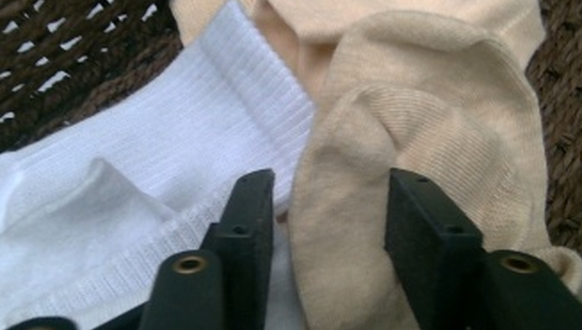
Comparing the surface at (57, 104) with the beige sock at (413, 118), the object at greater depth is the surface at (57, 104).
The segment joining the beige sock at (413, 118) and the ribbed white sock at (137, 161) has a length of 9.1 centimeters.
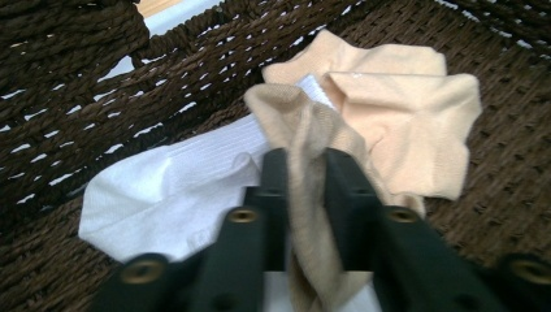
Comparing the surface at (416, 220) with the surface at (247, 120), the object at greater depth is the surface at (247, 120).
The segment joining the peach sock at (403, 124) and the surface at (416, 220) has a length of 10.4 centimeters.
